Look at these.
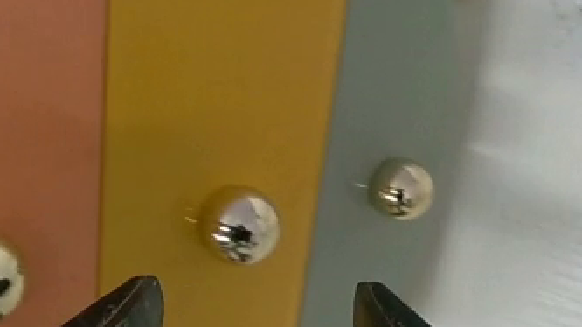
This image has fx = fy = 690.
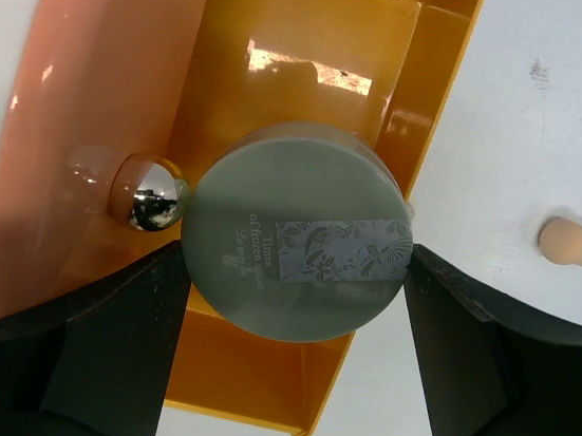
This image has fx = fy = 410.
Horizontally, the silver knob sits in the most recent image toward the left.
